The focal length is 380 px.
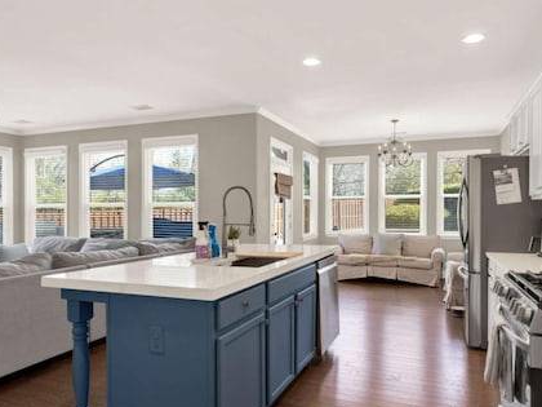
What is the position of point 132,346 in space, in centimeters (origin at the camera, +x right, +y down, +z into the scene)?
(-66, 70, 191)

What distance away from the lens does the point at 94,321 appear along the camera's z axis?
146 inches

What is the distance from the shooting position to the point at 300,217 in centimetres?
680

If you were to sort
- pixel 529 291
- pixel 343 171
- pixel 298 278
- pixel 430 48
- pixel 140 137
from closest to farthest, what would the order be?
1. pixel 529 291
2. pixel 298 278
3. pixel 430 48
4. pixel 140 137
5. pixel 343 171

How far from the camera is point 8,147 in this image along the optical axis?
6977mm

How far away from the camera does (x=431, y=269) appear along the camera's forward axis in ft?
20.1

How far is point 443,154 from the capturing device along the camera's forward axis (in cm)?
690

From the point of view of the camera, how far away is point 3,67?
4.04m

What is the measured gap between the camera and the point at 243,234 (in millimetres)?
5324

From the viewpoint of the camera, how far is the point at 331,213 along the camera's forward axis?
789 cm

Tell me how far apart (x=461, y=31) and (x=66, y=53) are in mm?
3364

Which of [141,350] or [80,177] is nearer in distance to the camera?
[141,350]

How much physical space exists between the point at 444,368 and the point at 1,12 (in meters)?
4.25

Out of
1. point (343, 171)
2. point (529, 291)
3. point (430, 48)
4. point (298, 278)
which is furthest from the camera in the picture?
point (343, 171)

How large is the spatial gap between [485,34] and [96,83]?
3900 mm

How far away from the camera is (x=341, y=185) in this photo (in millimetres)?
7846

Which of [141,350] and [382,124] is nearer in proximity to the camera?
[141,350]

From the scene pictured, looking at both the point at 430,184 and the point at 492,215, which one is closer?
the point at 492,215

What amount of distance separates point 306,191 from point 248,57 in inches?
161

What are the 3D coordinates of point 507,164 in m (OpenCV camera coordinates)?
(2.25, -0.37, 3.47)

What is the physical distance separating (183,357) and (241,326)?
0.33 m

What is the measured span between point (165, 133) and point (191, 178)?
0.78m

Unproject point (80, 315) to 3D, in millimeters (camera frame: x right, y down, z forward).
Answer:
(-981, 587, 2082)
